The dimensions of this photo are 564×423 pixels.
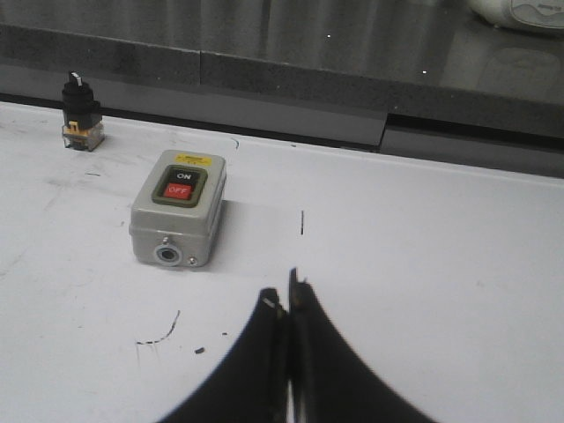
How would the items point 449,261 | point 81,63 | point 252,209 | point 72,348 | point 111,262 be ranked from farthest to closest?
point 81,63, point 252,209, point 449,261, point 111,262, point 72,348

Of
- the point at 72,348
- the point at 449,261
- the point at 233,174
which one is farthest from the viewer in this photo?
the point at 233,174

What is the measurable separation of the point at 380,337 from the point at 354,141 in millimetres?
294

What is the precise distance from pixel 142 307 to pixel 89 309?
34mm

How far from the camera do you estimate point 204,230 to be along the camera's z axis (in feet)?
1.035

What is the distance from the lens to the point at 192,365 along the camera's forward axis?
0.267 metres

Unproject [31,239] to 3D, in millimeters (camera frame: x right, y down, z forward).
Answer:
(-192, 29, 339)

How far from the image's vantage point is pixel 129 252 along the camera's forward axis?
1.118 feet

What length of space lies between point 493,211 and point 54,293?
41.5 cm

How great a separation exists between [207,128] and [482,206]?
33.1 centimetres

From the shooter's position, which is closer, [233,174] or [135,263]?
[135,263]

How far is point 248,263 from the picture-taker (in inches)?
13.70

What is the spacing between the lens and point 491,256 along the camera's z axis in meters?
0.395

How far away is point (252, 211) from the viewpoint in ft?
1.344

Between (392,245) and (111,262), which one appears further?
(392,245)

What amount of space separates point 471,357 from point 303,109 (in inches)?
12.81

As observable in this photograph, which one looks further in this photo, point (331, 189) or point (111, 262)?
point (331, 189)

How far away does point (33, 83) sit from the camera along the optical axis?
0.515 metres

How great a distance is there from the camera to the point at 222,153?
1.619 feet

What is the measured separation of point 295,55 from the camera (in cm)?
51.3

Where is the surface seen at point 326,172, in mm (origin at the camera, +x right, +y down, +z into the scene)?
(53, -33, 488)

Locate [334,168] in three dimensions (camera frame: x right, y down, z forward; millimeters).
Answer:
(63, -37, 497)

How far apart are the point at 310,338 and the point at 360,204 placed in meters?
0.368
